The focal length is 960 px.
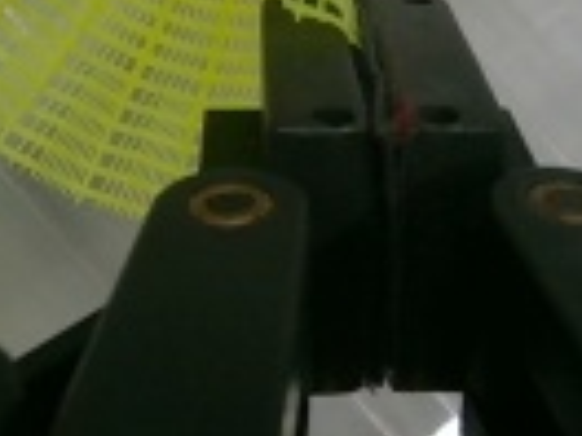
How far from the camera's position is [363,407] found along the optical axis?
16.0 centimetres

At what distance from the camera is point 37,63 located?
0.121 m

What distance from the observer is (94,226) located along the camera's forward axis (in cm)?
15.6

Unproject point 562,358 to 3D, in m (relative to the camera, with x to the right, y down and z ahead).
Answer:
(0.019, 0.010, 0.067)

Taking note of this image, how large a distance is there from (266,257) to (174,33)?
0.052 m

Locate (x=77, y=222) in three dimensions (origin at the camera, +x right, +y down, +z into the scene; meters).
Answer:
(-0.035, 0.000, 0.156)

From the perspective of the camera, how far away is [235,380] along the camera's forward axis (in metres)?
0.062

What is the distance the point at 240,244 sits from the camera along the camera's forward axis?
0.075 metres

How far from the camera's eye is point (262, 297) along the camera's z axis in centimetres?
6.9

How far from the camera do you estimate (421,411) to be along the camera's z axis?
0.527ft

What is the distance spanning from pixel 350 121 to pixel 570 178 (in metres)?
0.021

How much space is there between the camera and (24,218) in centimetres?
15.5

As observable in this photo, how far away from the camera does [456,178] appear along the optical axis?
8.6 centimetres

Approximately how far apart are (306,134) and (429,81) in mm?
15

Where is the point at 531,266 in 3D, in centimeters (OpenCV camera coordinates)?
(1.8, 0.4, 7.2)
